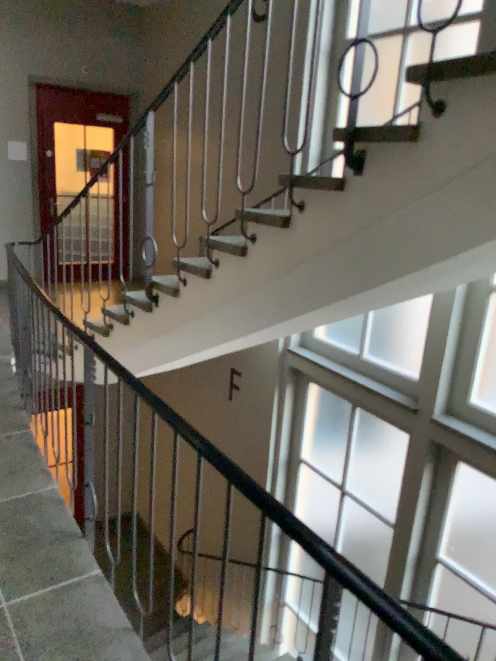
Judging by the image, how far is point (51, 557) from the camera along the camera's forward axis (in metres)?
2.22

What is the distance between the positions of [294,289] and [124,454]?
3.51ft

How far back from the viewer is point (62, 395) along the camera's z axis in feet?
8.50

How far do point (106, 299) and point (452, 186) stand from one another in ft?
8.38

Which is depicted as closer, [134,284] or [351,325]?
[134,284]

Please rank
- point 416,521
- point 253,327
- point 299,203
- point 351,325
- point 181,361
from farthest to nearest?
point 351,325
point 416,521
point 181,361
point 253,327
point 299,203

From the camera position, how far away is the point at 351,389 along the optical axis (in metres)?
4.72

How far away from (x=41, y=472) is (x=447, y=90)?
2.53m

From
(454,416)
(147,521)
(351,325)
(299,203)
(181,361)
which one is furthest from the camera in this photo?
(351,325)

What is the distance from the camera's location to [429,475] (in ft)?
13.3

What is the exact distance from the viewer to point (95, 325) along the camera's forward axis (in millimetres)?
3711

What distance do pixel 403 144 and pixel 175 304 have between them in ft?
5.58

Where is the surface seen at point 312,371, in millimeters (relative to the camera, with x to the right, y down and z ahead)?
(598, 443, 4918)

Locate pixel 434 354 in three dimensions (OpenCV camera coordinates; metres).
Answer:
(1.34, 0.22, 3.86)

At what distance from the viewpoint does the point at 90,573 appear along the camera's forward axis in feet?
7.06

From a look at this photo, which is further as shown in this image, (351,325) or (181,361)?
(351,325)

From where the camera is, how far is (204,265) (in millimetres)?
2773

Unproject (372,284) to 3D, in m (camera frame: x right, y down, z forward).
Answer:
(0.55, -0.17, 2.38)

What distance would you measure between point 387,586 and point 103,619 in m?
3.14

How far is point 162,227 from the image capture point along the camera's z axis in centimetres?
299

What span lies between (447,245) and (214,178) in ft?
3.70

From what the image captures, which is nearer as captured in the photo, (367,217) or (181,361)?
(367,217)

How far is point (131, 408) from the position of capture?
1830 mm
